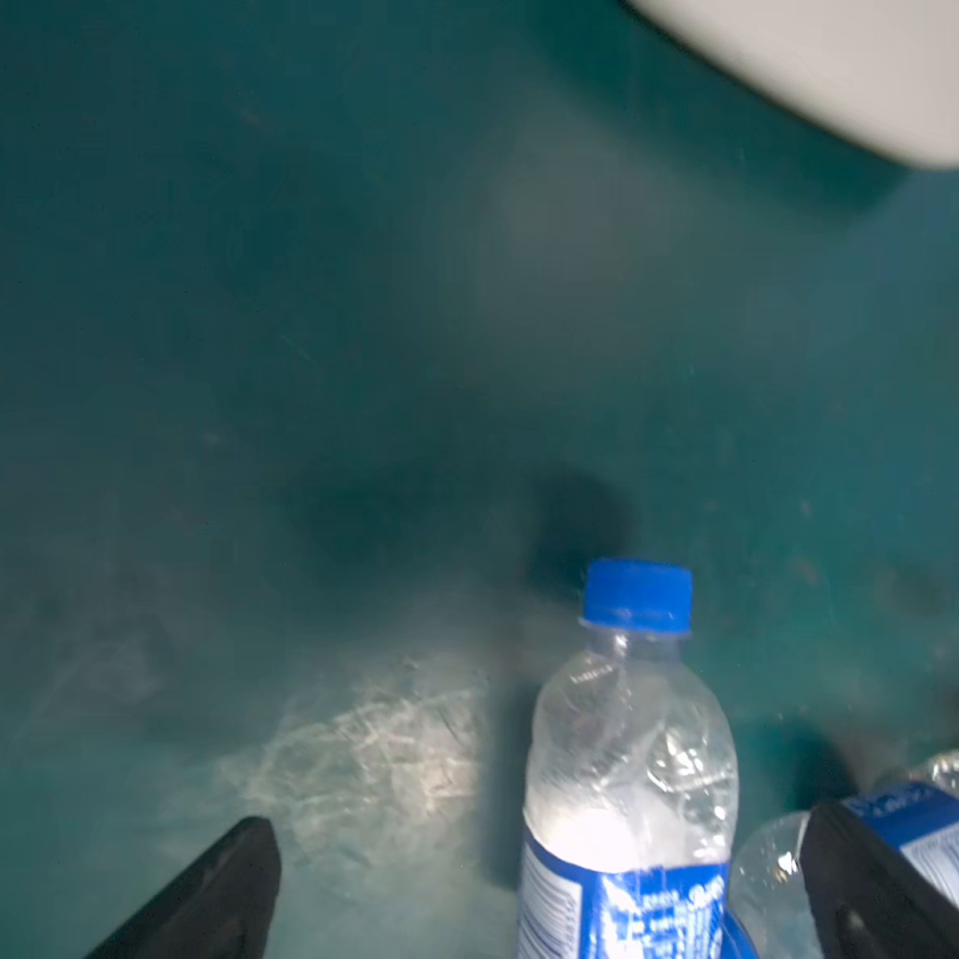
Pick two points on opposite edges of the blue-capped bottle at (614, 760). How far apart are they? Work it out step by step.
Real size ≈ 5.5 cm
Edge pixels: (527, 756), (737, 767)
Size in the image = √((737 - 527)² + (767 - 756)²) = 210 px
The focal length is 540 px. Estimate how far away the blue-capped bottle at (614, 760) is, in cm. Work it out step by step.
Distance = focal length · real size / size in the image = 540 · 5.5 / 210 = 14.1 cm
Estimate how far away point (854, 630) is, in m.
0.22
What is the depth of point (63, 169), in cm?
12.4
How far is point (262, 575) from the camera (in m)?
0.14
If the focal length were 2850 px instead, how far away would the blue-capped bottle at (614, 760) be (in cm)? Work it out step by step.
Distance = focal length · real size / size in the image = 2850 · 5.5 / 210 = 74.6 cm
